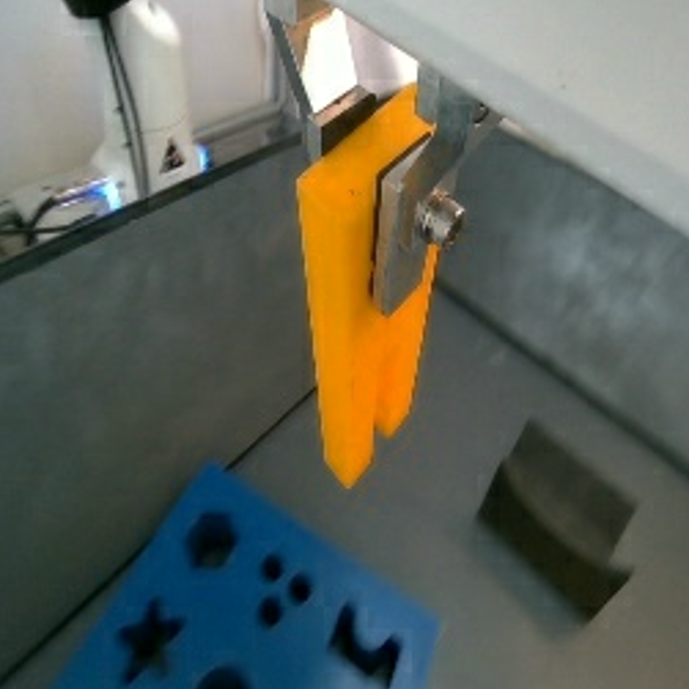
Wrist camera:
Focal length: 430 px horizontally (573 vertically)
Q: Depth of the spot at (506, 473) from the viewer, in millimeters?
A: 404 mm
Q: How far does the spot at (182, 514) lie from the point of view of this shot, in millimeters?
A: 366 mm
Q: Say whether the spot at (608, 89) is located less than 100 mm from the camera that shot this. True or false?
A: true
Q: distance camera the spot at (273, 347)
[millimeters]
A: 488 mm
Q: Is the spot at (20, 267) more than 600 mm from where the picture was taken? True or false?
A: false
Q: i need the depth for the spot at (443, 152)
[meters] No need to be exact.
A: 0.10 m
